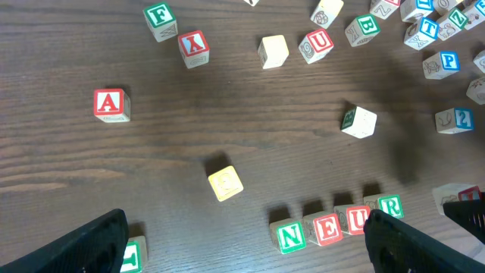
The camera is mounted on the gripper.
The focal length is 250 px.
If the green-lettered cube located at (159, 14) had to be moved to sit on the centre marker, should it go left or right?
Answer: Right.
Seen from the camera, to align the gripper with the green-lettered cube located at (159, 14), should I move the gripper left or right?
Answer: Left.
